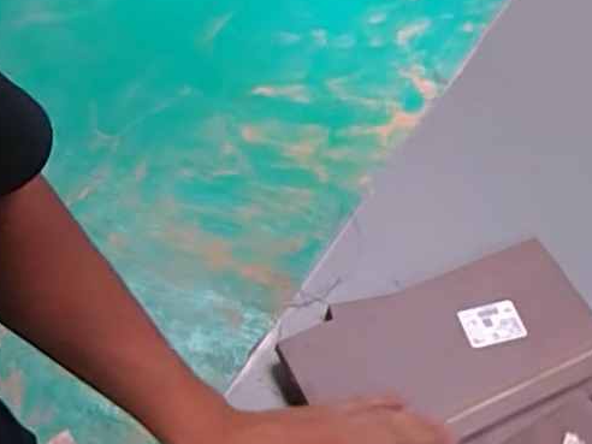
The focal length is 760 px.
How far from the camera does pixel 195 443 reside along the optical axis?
20.98 inches

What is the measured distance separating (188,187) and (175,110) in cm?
26.1

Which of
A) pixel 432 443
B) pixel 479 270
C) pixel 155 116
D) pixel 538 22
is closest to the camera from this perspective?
pixel 432 443

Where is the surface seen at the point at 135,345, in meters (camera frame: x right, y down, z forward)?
(-0.113, 0.087, 0.524)

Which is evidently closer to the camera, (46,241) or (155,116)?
(46,241)

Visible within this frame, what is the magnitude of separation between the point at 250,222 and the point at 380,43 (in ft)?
2.45

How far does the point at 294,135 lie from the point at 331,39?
41.1 centimetres

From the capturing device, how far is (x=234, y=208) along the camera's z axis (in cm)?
192.1

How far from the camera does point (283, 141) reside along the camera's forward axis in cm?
202.4

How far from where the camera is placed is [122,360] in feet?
1.70

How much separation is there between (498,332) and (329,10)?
6.070ft

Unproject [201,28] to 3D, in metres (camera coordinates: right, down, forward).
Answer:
(-0.274, -0.556, 2.219)

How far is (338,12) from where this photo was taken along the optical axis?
7.902 ft

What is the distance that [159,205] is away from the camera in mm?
1849

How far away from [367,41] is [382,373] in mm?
1721

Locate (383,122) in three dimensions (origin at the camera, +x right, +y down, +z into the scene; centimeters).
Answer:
(23.7, -27.1, 209.7)

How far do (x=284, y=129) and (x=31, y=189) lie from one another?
5.230 feet

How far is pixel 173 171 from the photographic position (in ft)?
6.42

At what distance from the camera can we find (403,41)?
2295 millimetres

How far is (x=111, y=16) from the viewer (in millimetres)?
2184

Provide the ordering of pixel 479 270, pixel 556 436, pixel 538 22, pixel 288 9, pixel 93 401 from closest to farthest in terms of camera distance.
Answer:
pixel 556 436 → pixel 479 270 → pixel 93 401 → pixel 538 22 → pixel 288 9

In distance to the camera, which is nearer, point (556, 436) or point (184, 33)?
point (556, 436)

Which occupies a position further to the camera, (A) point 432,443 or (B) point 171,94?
(B) point 171,94
